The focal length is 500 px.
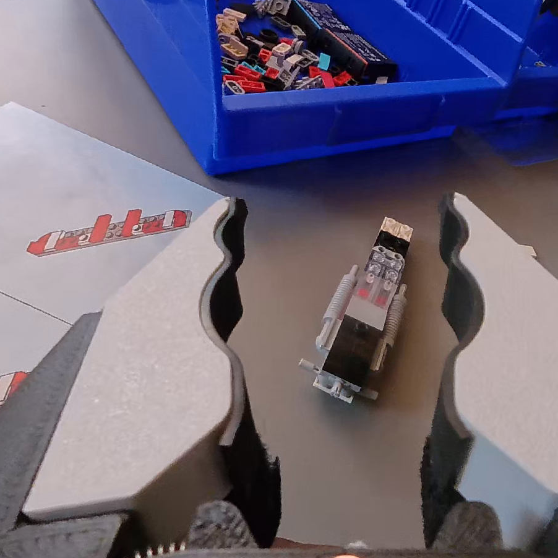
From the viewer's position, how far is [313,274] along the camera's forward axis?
0.766ft

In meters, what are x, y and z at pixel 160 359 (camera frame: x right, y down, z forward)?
(-0.018, 0.013, 0.086)

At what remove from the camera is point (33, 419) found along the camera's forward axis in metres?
0.079

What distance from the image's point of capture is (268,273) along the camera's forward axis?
0.229 metres

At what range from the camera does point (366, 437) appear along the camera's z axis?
0.187 meters

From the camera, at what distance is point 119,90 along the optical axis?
295mm

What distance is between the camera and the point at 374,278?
0.207 meters

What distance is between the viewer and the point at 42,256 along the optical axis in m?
0.212

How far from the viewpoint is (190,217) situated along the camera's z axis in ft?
0.789

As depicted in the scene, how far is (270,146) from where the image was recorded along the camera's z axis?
238mm
